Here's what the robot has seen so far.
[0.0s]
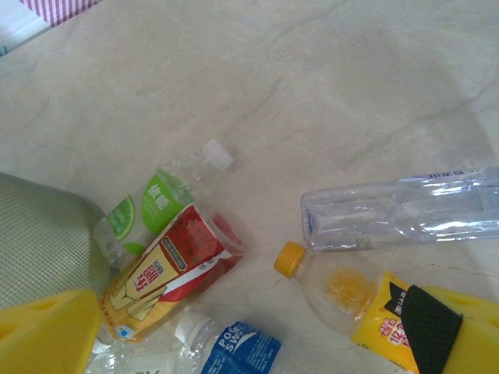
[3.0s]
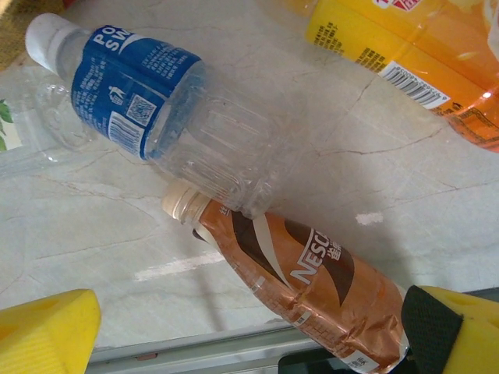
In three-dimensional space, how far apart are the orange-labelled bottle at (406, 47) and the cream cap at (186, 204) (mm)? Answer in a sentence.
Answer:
I'd say 142mm.
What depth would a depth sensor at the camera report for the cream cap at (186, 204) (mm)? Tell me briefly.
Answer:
Roughly 189mm.
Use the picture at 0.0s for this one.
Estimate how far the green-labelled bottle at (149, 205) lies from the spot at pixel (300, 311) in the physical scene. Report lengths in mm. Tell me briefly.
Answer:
Best guess: 177mm.
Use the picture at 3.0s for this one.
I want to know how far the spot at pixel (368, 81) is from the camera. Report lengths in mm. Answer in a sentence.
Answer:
The depth is 191mm.
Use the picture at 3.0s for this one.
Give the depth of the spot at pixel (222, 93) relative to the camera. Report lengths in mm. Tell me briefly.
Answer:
Close to 202mm.
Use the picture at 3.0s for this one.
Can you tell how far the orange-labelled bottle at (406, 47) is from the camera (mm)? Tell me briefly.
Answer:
Roughly 138mm.
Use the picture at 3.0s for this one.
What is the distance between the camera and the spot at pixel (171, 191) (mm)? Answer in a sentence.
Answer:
The depth is 192mm.
